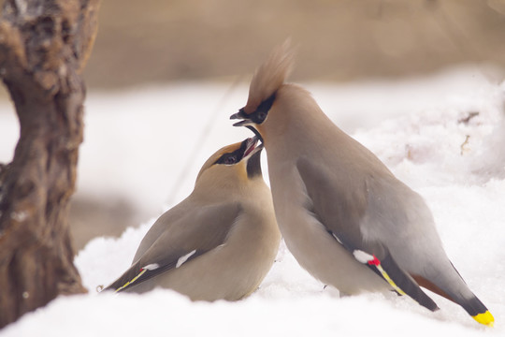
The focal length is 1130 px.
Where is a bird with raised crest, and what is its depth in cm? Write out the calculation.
Location: (346, 199)
Edge pixels: (251, 81), (483, 323)
Size in the image = sqrt((483 - 251)^2 + (323 - 81)^2) = 335 px
Real size: about 18.0 cm
Distance from the camera = focal length * real size / size in the image = 1130 * 18.0 / 335 = 60.7 cm
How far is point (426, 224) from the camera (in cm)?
60.4
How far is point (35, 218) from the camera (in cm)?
47.4
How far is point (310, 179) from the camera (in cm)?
61.5
